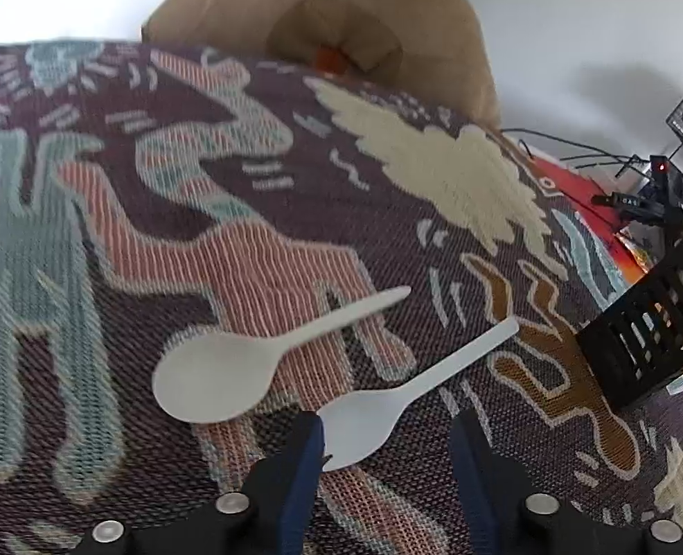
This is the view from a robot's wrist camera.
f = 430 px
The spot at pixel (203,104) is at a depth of 11.9 inches.
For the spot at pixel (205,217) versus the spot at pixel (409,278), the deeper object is the spot at pixel (409,278).
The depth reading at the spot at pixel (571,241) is 16.5 inches.
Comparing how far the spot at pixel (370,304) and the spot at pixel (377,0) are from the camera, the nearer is the spot at pixel (370,304).
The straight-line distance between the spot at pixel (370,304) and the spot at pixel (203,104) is 8.3 inches.
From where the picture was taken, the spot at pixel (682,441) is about 10.5 inches away.
